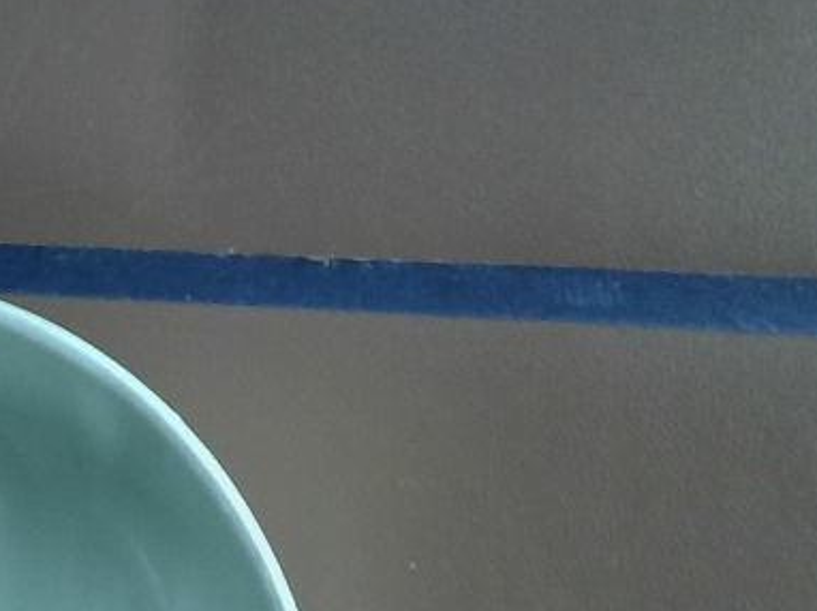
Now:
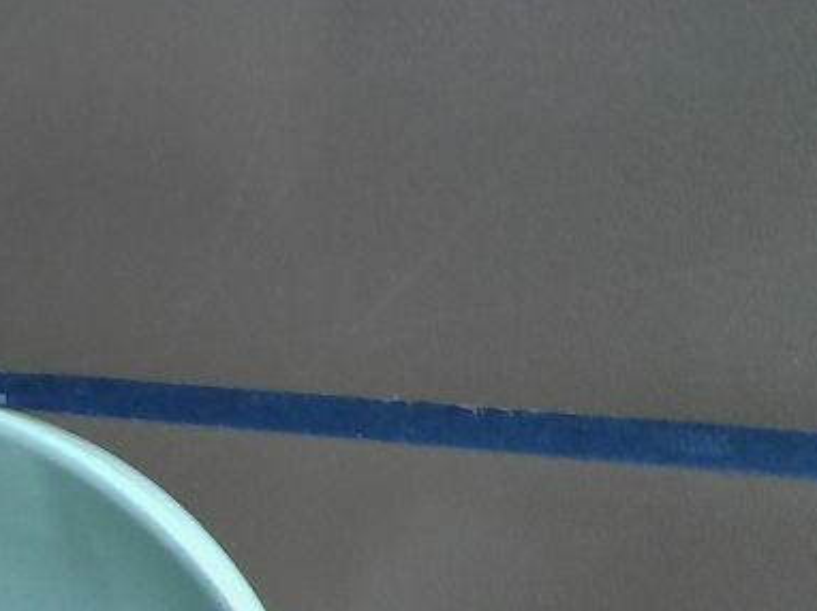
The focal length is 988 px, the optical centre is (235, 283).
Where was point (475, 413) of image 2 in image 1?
[327, 265]
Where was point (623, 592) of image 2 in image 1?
[500, 473]
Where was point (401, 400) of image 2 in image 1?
[238, 254]
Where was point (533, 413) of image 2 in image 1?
[395, 264]
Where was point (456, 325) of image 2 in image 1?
[304, 161]
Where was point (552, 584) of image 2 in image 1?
[417, 467]
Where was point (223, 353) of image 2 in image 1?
[23, 203]
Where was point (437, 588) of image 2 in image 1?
[281, 479]
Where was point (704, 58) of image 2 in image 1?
out of view
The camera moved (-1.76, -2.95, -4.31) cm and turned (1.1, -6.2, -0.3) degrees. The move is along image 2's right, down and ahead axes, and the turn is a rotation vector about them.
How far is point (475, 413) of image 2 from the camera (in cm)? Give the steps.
In image 1: (327, 265)
Lens distortion: small
With the camera's turn undone = (327, 265) rotated by (-1.1, 6.2, 0.3) degrees = (436, 285)
Shift in y = 285 - 413 = -128 px
Pixels from centre = 285 - 283 = 2 px
Depth = (focal length * move down - pixels from centre * move ahead) / shift = (988 * (-2.95) - 2 * (-4.31)) / (-128) = (-2914.6 - (-8.62)) / (-128) = -2905.98 / (-128) = 22.7 cm
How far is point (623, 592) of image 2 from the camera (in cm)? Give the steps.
In image 1: (500, 473)
Lens distortion: small
With the camera's turn undone = (500, 473) rotated by (-1.1, 6.2, 0.3) degrees = (619, 502)
Shift in y = 502 - 592 = -90 px
Pixels from centre = 502 - 283 = 219 px
Depth = (focal length * move down - pixels from centre * move ahead) / shift = (988 * (-2.95) - 219 * (-4.31)) / (-90) = (-2914.6 - (-943.89)) / (-90) = -1970.71 / (-90) = 21.9 cm
